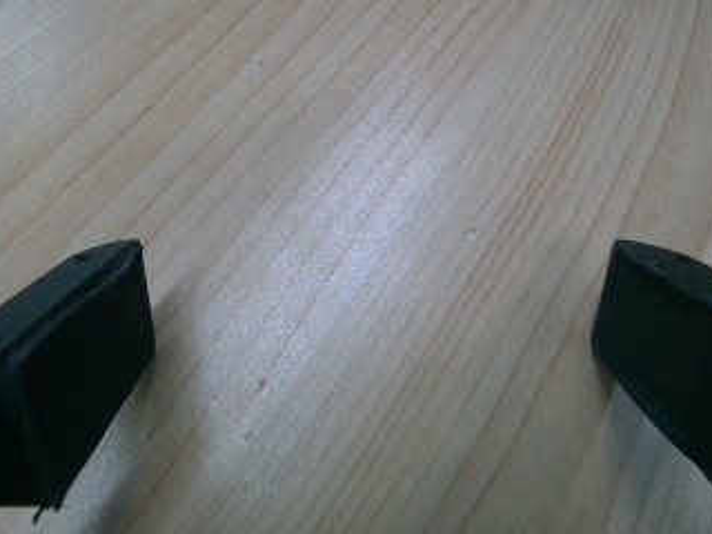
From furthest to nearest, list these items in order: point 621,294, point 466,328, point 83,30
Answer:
point 83,30 > point 466,328 > point 621,294

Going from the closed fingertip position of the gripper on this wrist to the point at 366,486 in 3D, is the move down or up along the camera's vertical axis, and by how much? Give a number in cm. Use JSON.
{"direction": "down", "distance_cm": 4.0}

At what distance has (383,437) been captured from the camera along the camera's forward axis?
9.5 cm

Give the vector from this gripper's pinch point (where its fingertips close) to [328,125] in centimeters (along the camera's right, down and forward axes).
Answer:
(-1.4, -3.8, 1.2)

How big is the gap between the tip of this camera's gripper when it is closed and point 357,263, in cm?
0.8

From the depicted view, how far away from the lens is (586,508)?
92 mm

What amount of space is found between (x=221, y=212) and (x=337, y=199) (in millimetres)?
27

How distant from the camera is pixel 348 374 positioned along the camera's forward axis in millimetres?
100

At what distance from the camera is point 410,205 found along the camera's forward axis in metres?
0.115

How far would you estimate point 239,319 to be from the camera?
103 mm

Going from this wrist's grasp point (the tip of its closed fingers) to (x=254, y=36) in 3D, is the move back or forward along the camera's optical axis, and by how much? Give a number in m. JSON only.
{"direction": "forward", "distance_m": 0.023}

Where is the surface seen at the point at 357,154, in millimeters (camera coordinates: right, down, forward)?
(0, -28, 120)

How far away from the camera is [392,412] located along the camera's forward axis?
9.7 cm

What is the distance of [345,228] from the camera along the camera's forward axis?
4.43 inches

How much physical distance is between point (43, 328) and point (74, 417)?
1.5 cm

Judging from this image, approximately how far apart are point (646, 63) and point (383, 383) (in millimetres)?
116

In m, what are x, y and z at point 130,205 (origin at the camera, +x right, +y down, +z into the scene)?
(-0.054, -0.015, 0.113)

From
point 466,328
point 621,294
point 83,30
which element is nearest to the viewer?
point 621,294

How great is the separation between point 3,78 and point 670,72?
18.2 centimetres

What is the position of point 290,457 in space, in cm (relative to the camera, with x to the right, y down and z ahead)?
(-1.3, 3.7, 9.3)

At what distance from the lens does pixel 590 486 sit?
0.093 m

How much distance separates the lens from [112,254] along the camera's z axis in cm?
8.0

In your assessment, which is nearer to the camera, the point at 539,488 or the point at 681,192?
the point at 539,488

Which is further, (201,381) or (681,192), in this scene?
(681,192)

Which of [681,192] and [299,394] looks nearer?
[299,394]
